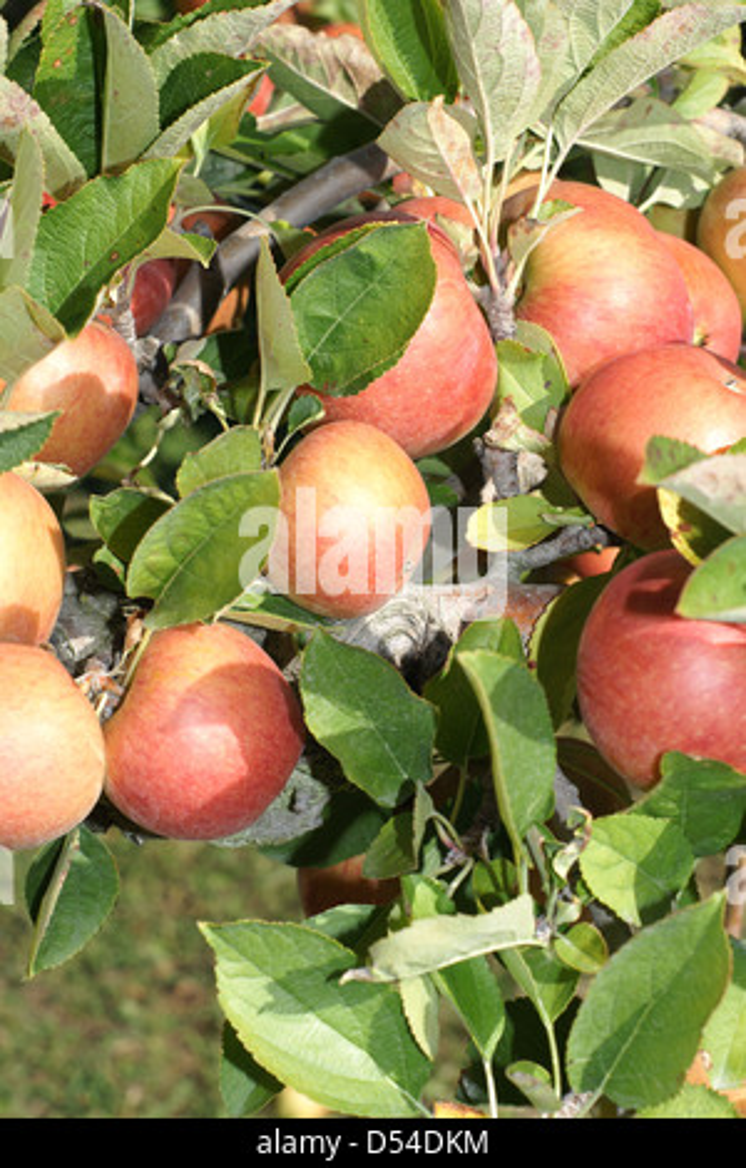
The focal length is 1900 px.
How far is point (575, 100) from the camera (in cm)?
60.5
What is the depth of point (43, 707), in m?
0.525
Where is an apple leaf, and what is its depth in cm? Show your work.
Pixel: (317, 1020)
Edges: (202, 925), (421, 1112)
Size in the image = √((421 − 202)² + (1112 − 925)²) = 288 px
Physical size ≈ 8.1 cm
Distance from the camera = focal length × physical size ÷ size in the image = 1900 × 8.1 ÷ 288 = 53.4 cm
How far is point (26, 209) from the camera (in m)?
0.518
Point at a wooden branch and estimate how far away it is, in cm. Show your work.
Pixel: (252, 232)
Edges: (155, 331), (379, 147)
Size in the image = √((379 − 155)² + (331 − 147)²) = 290 px
Physical size ≈ 10.4 cm
Distance from the camera = focal length × physical size ÷ size in the image = 1900 × 10.4 ÷ 290 = 68.1 cm
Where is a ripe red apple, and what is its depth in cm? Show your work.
Pixel: (428, 359)
Edges: (399, 209), (438, 451)
Size in the image = √((438 − 399)² + (451 − 209)²) = 245 px
Physical size ≈ 7.6 cm
Distance from the camera = focal length × physical size ÷ size in the image = 1900 × 7.6 ÷ 245 = 58.9 cm
